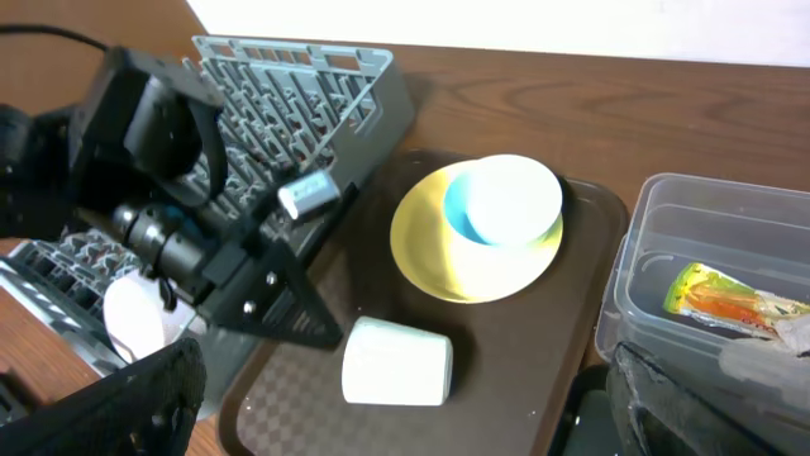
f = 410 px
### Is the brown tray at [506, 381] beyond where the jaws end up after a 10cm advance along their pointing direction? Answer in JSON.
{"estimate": true}

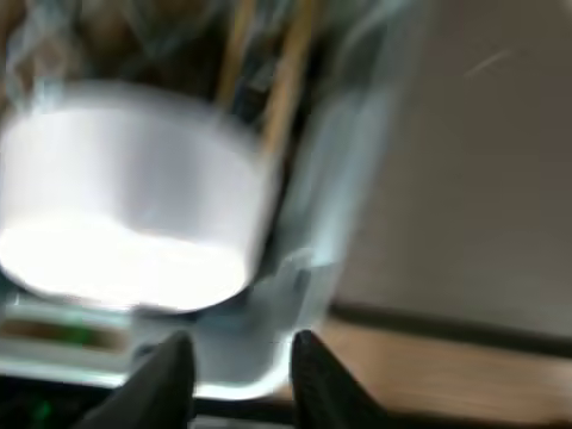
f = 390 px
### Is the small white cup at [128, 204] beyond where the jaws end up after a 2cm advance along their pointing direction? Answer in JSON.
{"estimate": true}

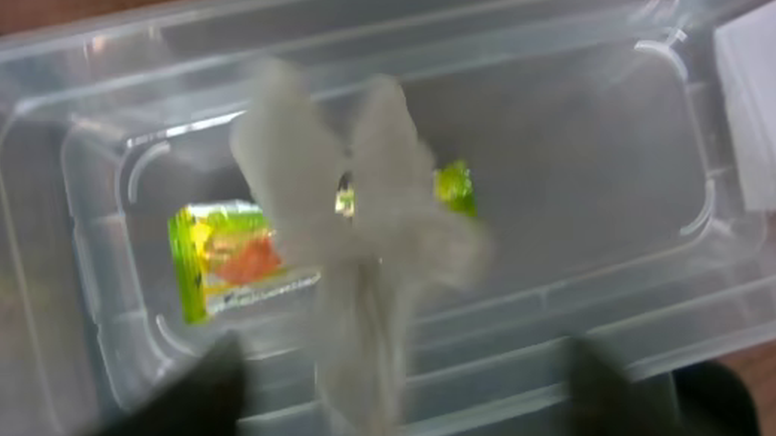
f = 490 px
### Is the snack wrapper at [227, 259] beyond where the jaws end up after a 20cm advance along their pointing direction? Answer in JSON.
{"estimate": false}

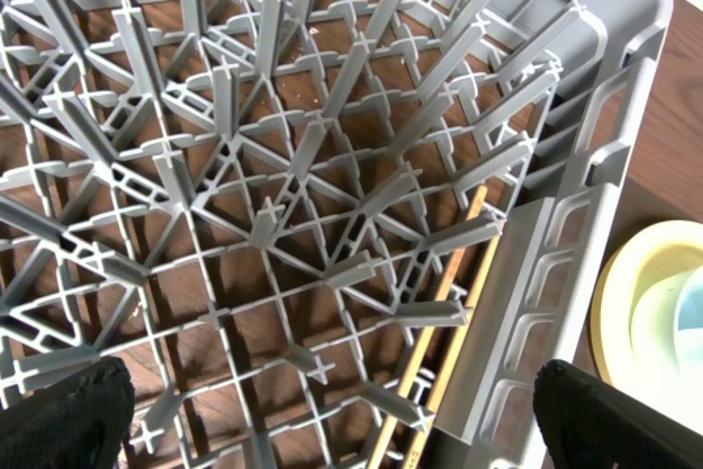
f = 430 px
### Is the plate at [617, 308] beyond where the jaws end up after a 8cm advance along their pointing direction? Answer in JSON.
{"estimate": true}

